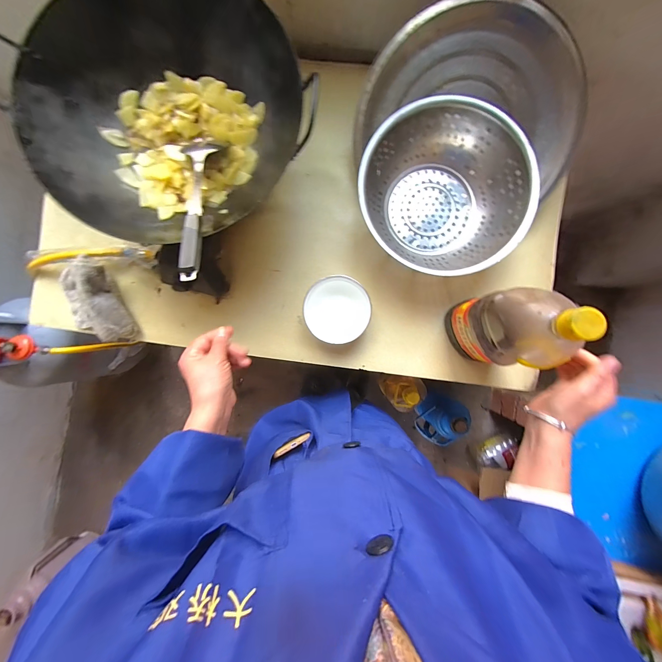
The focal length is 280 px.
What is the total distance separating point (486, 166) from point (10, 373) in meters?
1.389

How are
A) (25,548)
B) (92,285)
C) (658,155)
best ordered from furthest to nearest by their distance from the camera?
1. (25,548)
2. (658,155)
3. (92,285)

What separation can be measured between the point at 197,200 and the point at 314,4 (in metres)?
0.510

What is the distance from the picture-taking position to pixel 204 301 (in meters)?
0.652

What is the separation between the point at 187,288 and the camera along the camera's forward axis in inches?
23.15

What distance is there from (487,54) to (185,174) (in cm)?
61.3

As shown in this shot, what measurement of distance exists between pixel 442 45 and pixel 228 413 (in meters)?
0.760

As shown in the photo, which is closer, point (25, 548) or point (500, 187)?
point (500, 187)

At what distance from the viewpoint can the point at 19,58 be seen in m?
0.427

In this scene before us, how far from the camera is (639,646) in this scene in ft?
1.703

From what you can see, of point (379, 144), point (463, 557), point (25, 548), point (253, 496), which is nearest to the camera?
point (463, 557)

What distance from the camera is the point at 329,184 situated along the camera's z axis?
0.632 m

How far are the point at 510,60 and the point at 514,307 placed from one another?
1.604 ft

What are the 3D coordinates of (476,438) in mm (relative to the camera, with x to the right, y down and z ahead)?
(674, 500, 1301)

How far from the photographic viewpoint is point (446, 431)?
1.025 meters

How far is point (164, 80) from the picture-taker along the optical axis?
0.527 meters

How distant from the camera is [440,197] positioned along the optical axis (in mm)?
610

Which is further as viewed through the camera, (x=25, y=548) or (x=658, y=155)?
(x=25, y=548)

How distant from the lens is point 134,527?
0.256 m

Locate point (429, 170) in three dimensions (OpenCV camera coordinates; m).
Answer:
(0.215, -0.350, 0.611)

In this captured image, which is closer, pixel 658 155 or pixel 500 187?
pixel 500 187

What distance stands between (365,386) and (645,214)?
120.8 cm

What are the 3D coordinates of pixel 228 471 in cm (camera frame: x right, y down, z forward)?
(-13.8, 18.9, 37.9)
